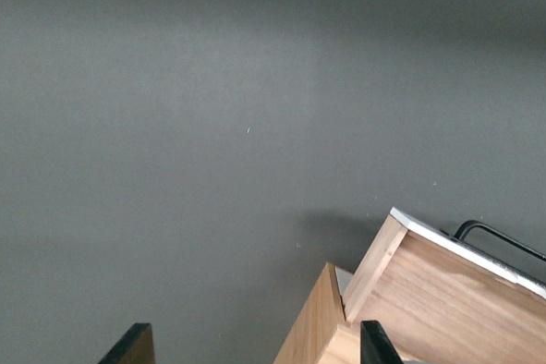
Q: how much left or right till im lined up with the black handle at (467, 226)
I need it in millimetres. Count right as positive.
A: 229
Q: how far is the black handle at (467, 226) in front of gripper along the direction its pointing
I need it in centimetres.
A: 25.7
